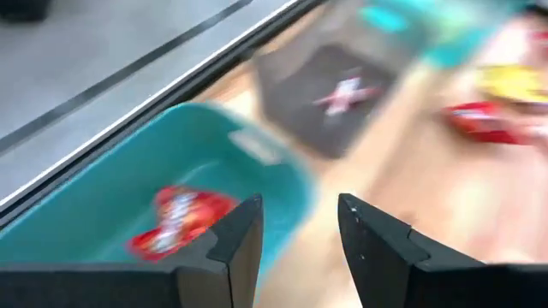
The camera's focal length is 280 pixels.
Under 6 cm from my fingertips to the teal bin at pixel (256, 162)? Nope
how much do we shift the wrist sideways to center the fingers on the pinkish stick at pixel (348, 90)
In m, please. Right: 0.075 m
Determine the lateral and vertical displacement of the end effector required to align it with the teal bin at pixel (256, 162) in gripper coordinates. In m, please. Left: 0.029 m and down: 0.037 m
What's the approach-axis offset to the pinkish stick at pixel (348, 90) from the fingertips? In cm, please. 24.6 cm
